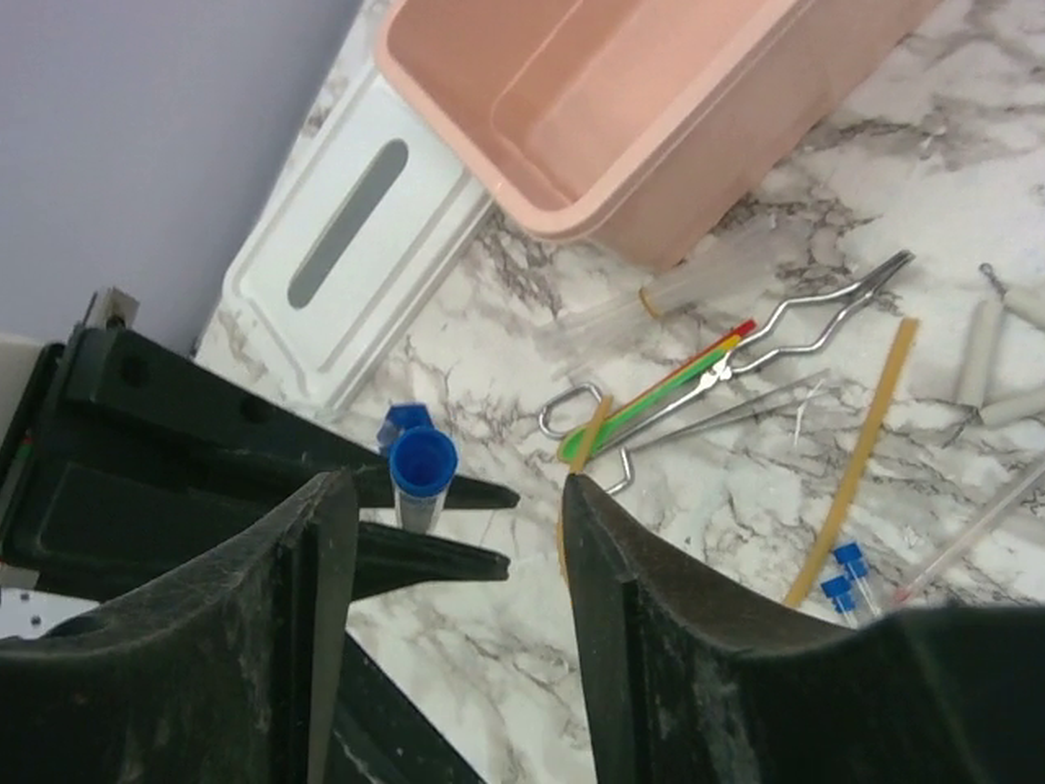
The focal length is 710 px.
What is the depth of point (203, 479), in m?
0.20
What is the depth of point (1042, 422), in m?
0.33
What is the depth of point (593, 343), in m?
0.47
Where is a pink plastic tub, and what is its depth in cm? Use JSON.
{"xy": [619, 110], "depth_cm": 48.9}
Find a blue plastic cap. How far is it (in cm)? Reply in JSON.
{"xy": [423, 461], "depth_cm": 14.4}
